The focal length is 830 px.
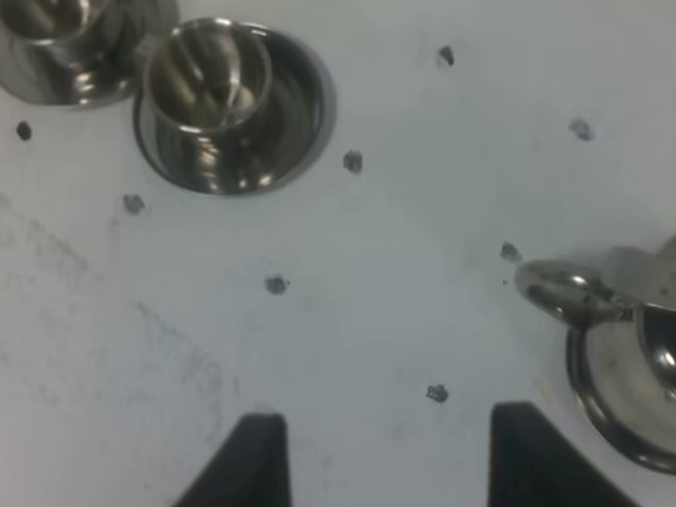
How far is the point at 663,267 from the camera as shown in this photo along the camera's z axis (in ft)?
0.938

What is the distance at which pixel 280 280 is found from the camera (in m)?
0.387

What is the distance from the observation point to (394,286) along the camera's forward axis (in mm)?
381

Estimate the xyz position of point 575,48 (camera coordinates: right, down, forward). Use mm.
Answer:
(118, -102, 410)

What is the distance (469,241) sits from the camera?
38.5 centimetres

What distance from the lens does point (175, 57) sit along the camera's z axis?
388 millimetres

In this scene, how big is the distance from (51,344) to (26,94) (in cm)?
13.0

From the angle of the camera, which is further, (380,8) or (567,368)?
(380,8)

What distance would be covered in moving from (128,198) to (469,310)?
17.2cm

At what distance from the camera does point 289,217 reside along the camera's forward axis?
39.6cm

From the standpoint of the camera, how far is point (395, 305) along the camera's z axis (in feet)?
1.242

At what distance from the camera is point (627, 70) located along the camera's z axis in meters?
0.404

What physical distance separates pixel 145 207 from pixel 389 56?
143 millimetres

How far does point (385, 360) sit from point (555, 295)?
0.080 m

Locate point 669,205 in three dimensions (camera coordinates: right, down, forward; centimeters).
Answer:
(15.3, -2.2, 38.1)
